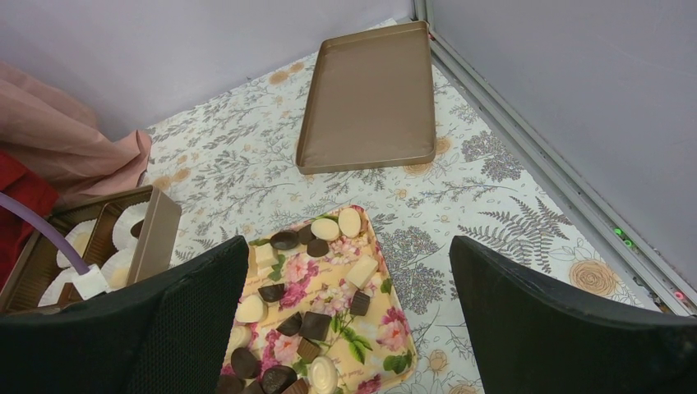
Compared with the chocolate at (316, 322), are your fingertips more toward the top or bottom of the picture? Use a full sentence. The fingertips are closer to the top edge than the chocolate at (316, 322).
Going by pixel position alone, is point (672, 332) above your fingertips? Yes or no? No.
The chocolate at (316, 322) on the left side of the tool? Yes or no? Yes.
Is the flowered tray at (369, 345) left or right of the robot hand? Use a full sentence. Horizontally, the flowered tray at (369, 345) is offset from the gripper to the right.
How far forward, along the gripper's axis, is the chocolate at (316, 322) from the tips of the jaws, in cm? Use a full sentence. Only counting the approach direction, the chocolate at (316, 322) is forward of the fingertip plane by 6.0 cm.
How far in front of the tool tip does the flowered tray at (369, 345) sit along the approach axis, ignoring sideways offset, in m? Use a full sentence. Projected onto the approach axis, the distance from the fingertips to the flowered tray at (369, 345) comes to 0.039 m.
